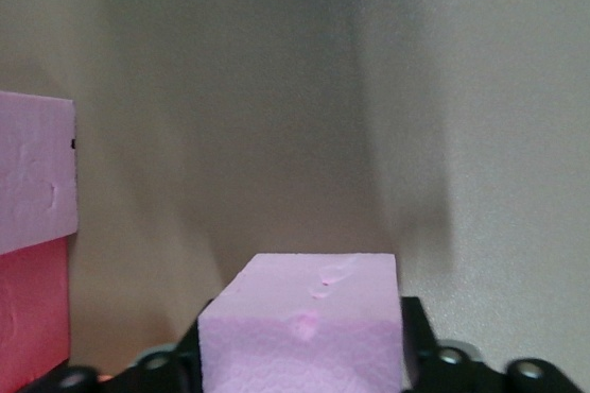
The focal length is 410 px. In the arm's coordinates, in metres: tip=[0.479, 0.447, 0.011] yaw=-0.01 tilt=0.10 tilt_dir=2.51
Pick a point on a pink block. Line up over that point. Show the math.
Pink block: pixel (300, 336)
Where the gripper would land: (315, 311)
Gap right in the picture ≈ 0.003 m
Gap up in the picture ≈ 0.014 m (measured parallel to the ground, though from here the point appears below the landing spot)
Picture right, in the arm's axes = (cos(yaw), sin(yaw)) = (cos(-0.01), sin(-0.01)) = (1.000, -0.010)
Picture up, in the arm's axes = (-sin(yaw), cos(yaw)) = (0.010, 1.000)
Move = gap right × picture right + gap up × picture up = 0.003 × (1.000, -0.010) + 0.014 × (0.010, 1.000) = (0.003, 0.014) m
Goal = tip + move = (0.479, 0.447) + (0.003, 0.014) = (0.482, 0.461) m
Distance to move = √(0.003² + 0.014²) = 0.014 m
Lined up before the move (within 0.02 m)? 0.014 < 0.02, so yes
